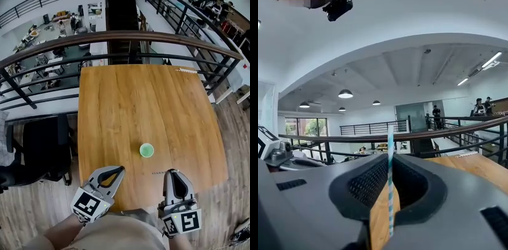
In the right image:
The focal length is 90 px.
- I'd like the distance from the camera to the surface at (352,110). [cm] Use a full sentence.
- The estimated depth of the surface at (352,110) from the camera is 738.6 centimetres.
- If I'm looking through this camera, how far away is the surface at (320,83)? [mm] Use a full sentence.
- The surface at (320,83) lies at roughly 4377 millimetres from the camera.
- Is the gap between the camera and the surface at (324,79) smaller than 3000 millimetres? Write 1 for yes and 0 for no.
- 0
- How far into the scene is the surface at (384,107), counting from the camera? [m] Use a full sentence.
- The camera is separated from the surface at (384,107) by 6.753 metres.
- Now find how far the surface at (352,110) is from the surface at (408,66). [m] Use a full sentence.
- The surface at (408,66) and the surface at (352,110) sit about 5.390 metres from each other.
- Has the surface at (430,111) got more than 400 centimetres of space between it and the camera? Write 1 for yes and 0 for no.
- 1
